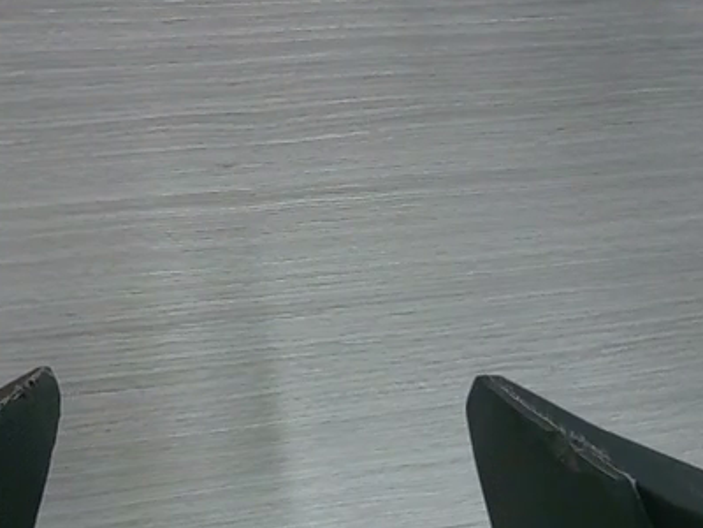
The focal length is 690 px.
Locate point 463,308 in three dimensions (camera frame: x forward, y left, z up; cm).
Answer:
(39.0, -6.1, -2.5)

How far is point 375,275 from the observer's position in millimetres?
384

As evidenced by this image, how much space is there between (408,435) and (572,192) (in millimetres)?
174

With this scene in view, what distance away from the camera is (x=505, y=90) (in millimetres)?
428

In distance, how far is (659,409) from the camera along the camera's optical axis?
401mm

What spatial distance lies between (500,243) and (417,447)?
125 mm

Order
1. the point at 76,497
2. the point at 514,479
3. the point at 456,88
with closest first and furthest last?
the point at 514,479 → the point at 76,497 → the point at 456,88

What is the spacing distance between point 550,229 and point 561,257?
0.057ft

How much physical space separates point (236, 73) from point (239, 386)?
0.579ft

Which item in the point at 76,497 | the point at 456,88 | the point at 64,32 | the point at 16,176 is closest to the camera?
the point at 76,497

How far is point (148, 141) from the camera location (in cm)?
37.4

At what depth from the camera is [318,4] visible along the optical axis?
0.416 m

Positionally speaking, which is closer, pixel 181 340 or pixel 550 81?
pixel 181 340

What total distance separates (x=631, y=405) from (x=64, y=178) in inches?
13.26

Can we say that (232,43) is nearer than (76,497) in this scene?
No

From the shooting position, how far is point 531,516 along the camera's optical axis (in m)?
0.118

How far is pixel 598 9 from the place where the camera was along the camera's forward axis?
17.93 inches

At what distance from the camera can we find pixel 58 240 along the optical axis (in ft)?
1.152

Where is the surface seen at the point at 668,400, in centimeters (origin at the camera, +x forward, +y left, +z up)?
(40.3, -17.9, -7.8)

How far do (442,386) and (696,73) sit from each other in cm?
26.2

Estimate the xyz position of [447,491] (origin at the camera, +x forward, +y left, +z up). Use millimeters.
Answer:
(364, -50, -120)

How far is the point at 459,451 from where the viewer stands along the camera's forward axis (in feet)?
1.215

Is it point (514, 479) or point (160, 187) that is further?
point (160, 187)
